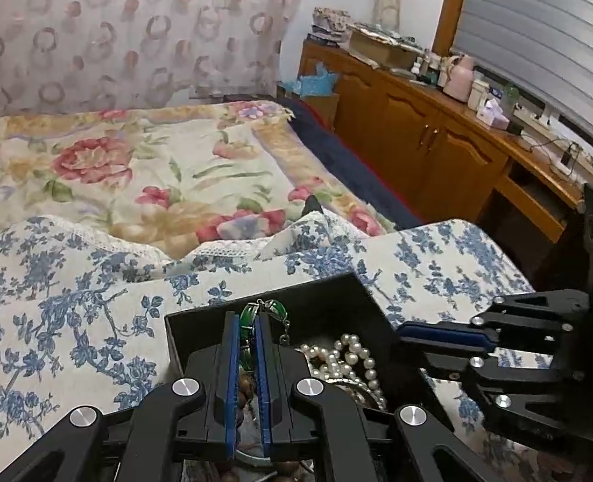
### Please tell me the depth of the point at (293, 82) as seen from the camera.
70.5 inches

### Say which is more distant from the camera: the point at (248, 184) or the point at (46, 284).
the point at (248, 184)

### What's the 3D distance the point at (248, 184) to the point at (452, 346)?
30.7 inches

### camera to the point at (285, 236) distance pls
24.4 inches

